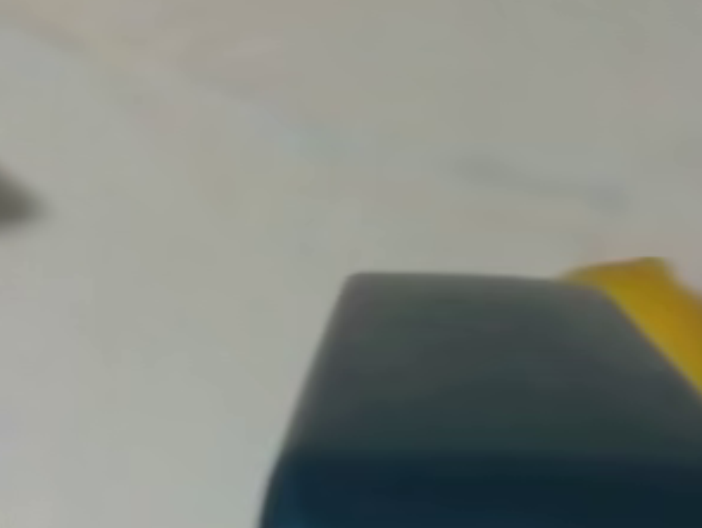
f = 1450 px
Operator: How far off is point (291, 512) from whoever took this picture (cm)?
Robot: 8.9
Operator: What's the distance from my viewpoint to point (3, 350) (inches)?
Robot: 13.5
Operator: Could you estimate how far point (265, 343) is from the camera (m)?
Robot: 0.334
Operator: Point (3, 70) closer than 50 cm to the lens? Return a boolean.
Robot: true
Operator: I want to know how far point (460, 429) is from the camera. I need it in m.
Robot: 0.097
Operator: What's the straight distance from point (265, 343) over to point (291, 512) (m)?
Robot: 0.245
